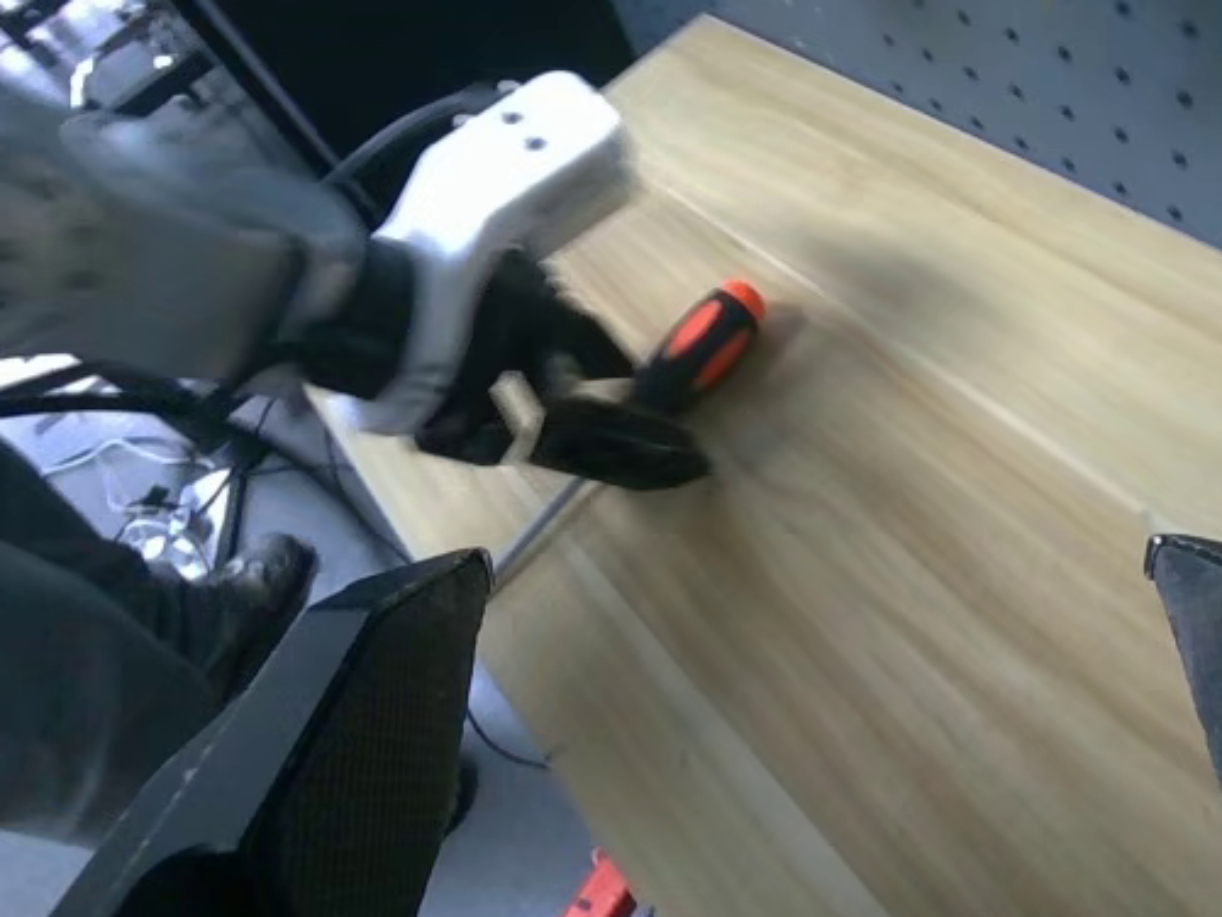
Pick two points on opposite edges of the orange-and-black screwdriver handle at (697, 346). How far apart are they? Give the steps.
Physical size ≈ 2.7 cm
Opposite edges: (675, 324), (725, 374)
Size in the image = √((725 - 675)² + (374 - 324)²) = 71 px
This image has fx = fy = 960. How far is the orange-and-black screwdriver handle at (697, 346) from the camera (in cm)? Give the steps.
Depth = focal length × physical size / size in the image = 960 × 2.7 / 71 = 36.5 cm
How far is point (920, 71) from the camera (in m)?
0.41
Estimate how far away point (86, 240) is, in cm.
21.7
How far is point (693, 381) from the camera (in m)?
0.37
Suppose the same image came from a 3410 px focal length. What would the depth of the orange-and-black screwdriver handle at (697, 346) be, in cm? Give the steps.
Depth = focal length × physical size / size in the image = 3410 × 2.7 / 71 = 129.7 cm
